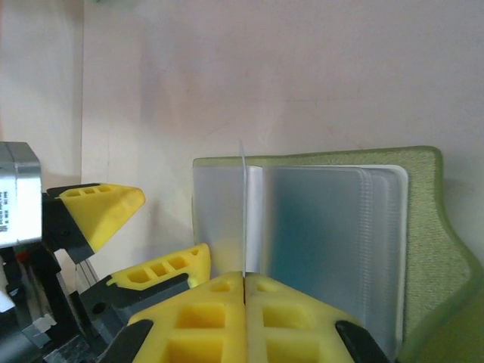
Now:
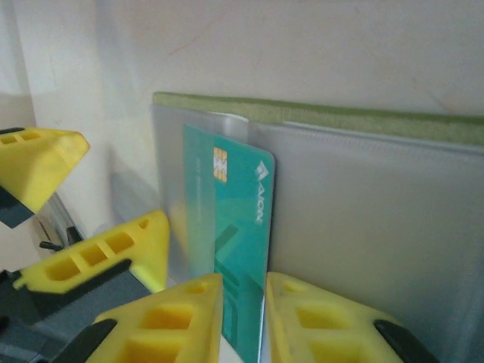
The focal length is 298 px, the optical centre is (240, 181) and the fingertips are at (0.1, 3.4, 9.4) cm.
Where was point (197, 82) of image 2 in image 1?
[227, 149]
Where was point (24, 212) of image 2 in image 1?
[88, 251]
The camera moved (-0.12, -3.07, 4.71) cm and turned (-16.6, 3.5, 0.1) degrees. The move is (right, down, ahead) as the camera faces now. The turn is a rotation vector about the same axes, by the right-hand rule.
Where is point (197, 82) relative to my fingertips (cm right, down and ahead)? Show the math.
Same point in image 1: (227, 149)
Lens distortion: small
With the camera's turn undone = (227, 149) rotated by (16.6, -3.5, -0.1) degrees = (207, 56)
Shift in y = 56 - 82 = -26 px
Pixels from centre = 56 - 181 = -125 px
Depth = (focal length * move down - pixels from centre * move ahead) / shift = (298 * (-3.07) - (-125) * 4.71) / (-26) = (-914.86 - (-588.75)) / (-26) = -326.11 / (-26) = 12.5 cm
Right of the camera = (x - centre x) * depth / focal length = (197 - 240) * 12.5 / 298 = -1.8 cm
Down from the camera = (y - centre y) * depth / focal length = (82 - 181) * 12.5 / 298 = -4.2 cm
From the fingertips = (right, down, depth) - fingertips = (-1.8, -4.2, 12.5) - (0.1, 3.4, 9.4) = (-1.9, -7.6, 3.1) cm
Between the fingers? no
